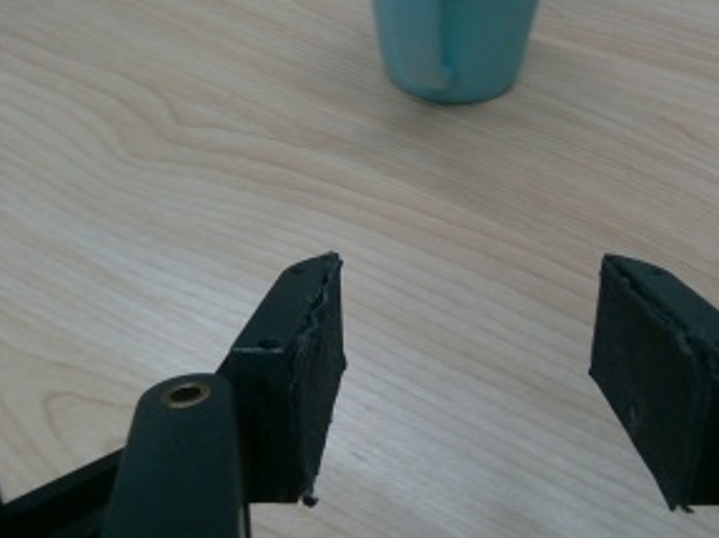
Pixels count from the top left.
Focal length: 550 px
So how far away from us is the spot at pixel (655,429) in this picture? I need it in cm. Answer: Estimated at 7.8 centimeters.
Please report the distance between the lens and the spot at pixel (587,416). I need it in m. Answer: Maybe 0.160 meters.
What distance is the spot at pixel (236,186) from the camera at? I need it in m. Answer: I'd estimate 0.225 meters.
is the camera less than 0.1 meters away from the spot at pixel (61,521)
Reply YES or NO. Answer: YES.
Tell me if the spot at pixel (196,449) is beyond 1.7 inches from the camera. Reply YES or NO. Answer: YES.
